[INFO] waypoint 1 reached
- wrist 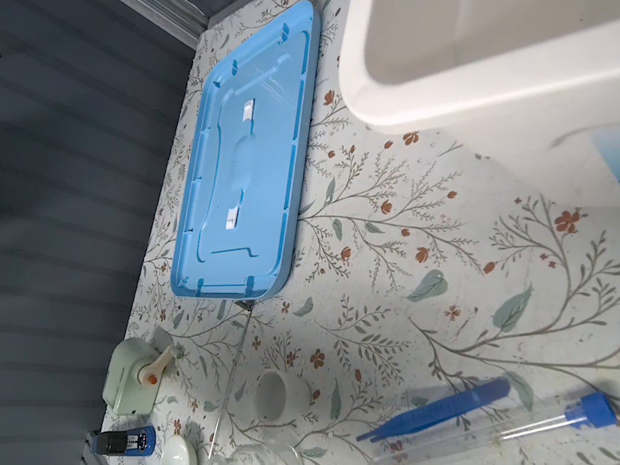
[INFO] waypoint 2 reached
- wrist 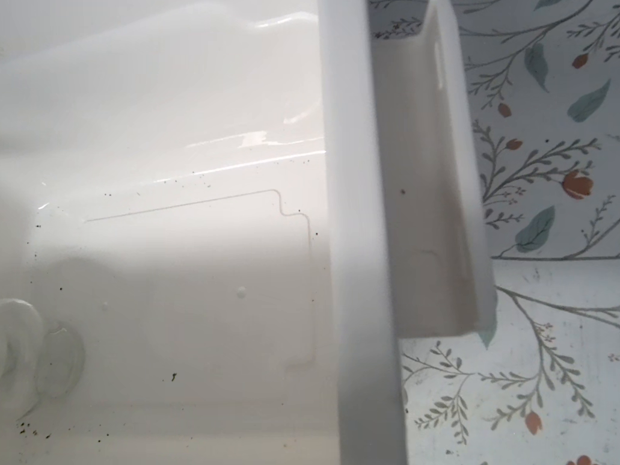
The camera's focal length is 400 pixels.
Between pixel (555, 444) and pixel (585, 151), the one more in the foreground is pixel (555, 444).
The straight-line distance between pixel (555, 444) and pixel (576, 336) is 5.5 cm.
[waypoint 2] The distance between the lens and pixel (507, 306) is 23.4 cm.
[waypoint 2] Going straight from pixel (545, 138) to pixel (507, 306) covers 10.1 cm.
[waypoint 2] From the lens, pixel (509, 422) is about 21.7 cm away.
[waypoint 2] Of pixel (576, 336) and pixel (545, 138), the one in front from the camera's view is pixel (576, 336).
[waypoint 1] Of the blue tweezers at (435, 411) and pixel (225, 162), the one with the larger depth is pixel (225, 162).
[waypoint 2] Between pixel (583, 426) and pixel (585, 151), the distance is 14.7 cm.
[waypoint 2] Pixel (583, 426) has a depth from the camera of 20.8 cm.
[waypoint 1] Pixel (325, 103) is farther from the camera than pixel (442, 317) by 16.1 cm.
